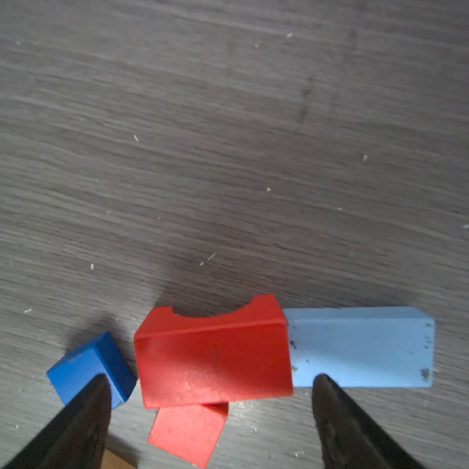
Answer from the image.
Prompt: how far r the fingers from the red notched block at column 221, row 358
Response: 9 mm.

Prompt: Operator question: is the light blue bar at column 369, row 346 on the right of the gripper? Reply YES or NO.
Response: YES.

